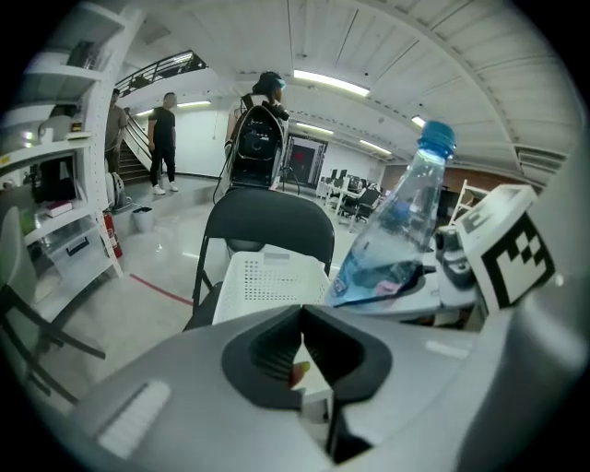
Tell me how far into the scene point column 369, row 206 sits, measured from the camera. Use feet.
8.5
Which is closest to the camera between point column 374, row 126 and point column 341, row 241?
point column 341, row 241
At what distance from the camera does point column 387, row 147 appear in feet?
13.2
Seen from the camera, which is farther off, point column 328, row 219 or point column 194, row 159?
point column 194, row 159
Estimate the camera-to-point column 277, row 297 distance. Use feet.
1.6
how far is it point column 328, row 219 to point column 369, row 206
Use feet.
8.3
